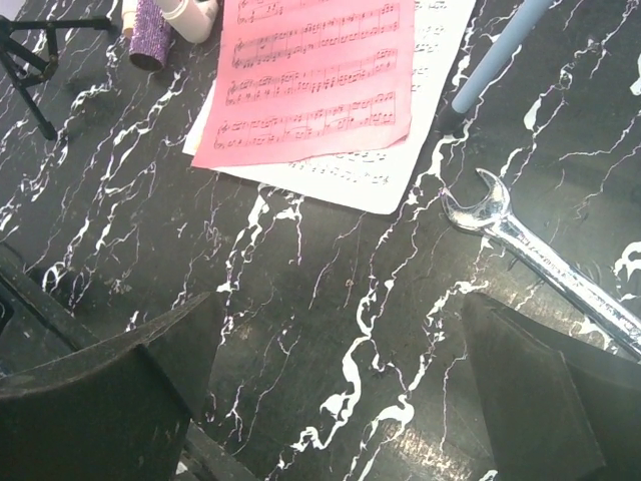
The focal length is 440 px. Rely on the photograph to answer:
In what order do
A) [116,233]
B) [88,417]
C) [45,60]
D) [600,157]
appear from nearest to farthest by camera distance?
[88,417] → [600,157] → [116,233] → [45,60]

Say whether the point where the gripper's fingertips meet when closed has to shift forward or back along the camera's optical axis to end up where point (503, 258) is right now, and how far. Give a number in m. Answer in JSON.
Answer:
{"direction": "forward", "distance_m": 0.149}

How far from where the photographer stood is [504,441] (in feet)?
0.352

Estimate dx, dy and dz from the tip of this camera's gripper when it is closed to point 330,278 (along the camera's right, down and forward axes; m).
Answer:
(0.001, 0.009, 0.200)

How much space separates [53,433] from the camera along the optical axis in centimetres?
6.6

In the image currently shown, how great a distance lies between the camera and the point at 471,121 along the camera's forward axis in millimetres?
336

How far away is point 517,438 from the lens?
0.326 feet

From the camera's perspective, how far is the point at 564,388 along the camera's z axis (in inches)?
3.05

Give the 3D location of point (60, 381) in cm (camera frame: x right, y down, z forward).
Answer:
(-4.4, 2.4, 7.6)

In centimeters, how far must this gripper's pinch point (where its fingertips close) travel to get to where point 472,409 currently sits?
18.5

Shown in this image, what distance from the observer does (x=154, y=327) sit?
0.366 ft

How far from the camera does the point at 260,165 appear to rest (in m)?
0.402

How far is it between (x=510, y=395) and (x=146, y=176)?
44.2 centimetres

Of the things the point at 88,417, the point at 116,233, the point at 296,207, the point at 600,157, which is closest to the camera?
the point at 88,417

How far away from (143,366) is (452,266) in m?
0.255

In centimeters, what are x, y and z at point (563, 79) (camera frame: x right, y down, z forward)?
(18.3, -12.1, 31.5)

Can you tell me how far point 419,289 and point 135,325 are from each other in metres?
0.269

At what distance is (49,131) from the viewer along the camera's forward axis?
545 millimetres

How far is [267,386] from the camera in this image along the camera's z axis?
0.344 meters

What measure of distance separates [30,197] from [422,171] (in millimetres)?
472

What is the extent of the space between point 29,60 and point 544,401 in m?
0.662

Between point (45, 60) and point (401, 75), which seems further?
point (45, 60)

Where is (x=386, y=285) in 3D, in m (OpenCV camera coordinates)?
(0.050, 0.034, 0.328)

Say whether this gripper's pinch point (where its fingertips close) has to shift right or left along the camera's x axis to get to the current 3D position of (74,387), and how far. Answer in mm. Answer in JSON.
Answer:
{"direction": "left", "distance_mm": 48}

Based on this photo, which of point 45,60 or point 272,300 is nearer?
point 272,300

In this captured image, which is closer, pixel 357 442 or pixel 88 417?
pixel 88 417

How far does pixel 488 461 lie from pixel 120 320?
0.344 metres
